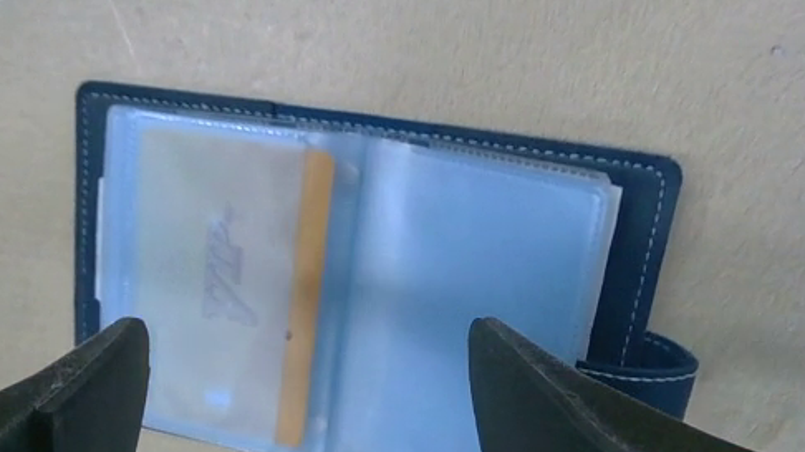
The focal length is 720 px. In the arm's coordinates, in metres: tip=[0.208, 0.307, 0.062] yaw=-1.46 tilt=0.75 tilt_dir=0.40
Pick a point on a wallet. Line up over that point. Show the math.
Wallet: at (308, 239)
Spot straight below the gripper: (351, 287)
Gap right in the picture: about -0.011 m
Gap up in the picture: about 0.012 m
Picture right, in the arm's axes = (cos(yaw), sin(yaw)) = (cos(-1.46), sin(-1.46)) = (0.111, -0.994)
Picture up, in the arm's axes = (-sin(yaw), cos(yaw)) = (0.994, 0.111)
Move = gap right * picture right + gap up * picture up = -0.011 * (0.111, -0.994) + 0.012 * (0.994, 0.111) = (0.011, 0.012) m
New position = tip + move = (0.208, 0.307) + (0.011, 0.012) = (0.219, 0.319) m
Length of the move = sqrt(0.011^2 + 0.012^2) = 0.016 m
Lined up to begin with (within 0.02 m)? 0.016 < 0.02, so yes
